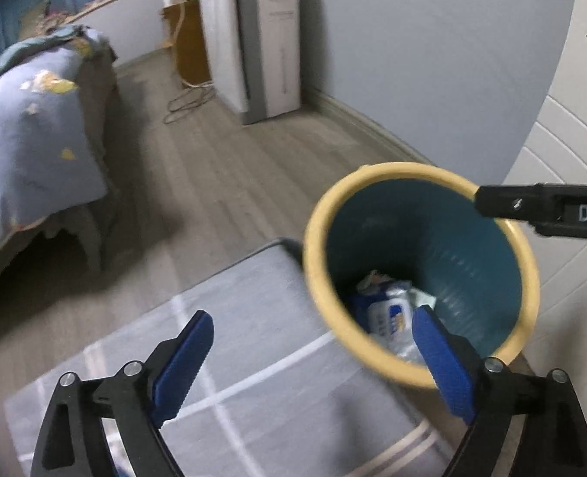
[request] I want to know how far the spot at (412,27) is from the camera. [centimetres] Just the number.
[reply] 41.8
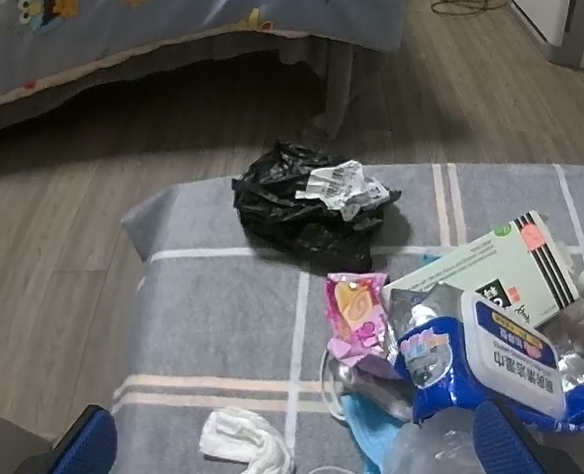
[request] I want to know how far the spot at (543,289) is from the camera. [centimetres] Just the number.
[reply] 26.2
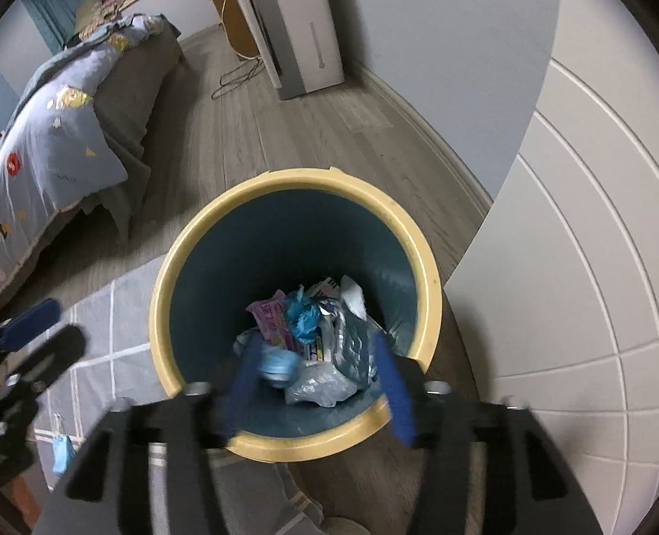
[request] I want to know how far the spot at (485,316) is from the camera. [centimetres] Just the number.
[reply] 29.9
